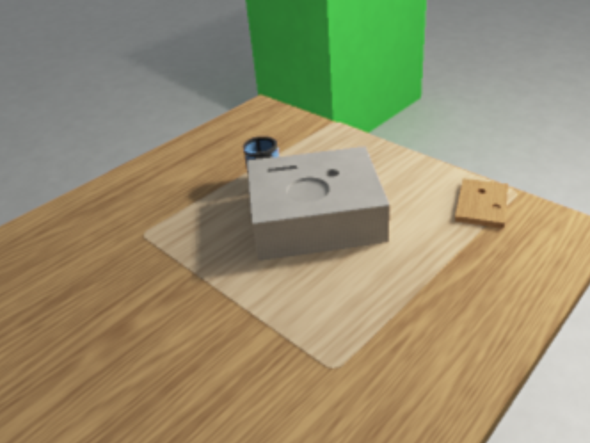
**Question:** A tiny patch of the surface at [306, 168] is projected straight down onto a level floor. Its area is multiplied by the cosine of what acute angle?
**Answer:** approx. 1 deg

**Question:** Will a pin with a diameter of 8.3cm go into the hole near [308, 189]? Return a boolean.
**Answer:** false

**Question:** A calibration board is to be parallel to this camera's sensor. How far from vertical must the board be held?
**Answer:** approx. 38 deg

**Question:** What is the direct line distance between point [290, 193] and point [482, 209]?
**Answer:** approx. 25.0cm

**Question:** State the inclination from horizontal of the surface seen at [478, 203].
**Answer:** approx. 1 deg

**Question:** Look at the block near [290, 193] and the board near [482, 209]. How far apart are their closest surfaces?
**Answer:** approx. 9.2cm

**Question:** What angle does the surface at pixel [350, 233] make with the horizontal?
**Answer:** approx. 90 deg

